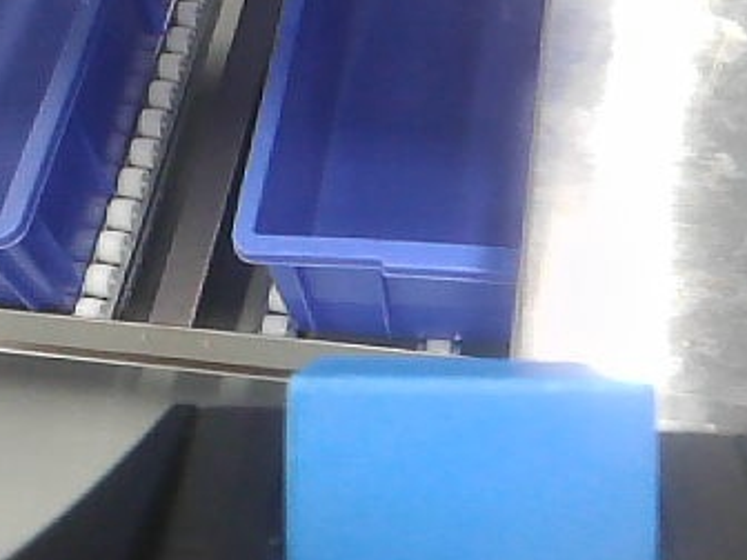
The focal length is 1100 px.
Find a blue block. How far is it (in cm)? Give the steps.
Pixel: (476, 558)
Edge pixels: (285, 558), (656, 558)
Size in the image = 656 - 285 = 371 px
Physical size ≈ 3.2 cm
Depth = focal length · physical size / size in the image = 1100 · 3.2 / 371 = 9.5 cm
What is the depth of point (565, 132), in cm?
32.3
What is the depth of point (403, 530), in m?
0.095
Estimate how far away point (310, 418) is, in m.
0.095
